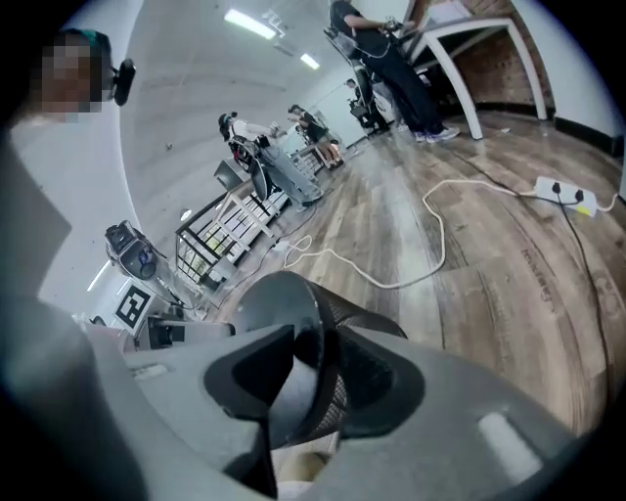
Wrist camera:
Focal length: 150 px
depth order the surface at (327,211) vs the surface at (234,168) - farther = The surface at (234,168)
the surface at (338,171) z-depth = 2.35 metres
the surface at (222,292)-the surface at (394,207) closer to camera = The surface at (394,207)
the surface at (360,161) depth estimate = 1.93 metres
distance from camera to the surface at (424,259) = 0.37 metres
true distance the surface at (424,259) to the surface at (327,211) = 0.94 metres
